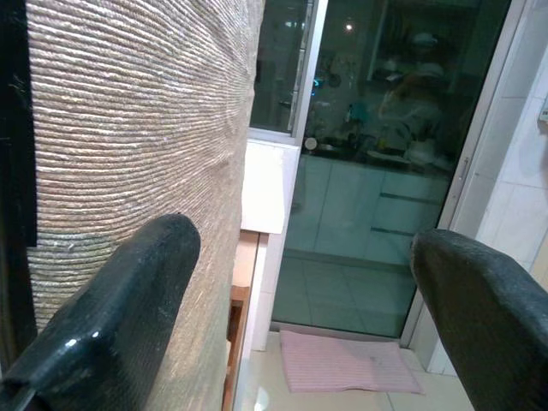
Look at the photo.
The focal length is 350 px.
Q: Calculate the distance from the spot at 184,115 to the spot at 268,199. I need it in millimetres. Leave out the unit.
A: 618
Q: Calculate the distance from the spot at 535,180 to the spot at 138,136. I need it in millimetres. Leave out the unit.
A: 1216
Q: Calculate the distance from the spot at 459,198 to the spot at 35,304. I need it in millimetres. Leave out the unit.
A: 1220
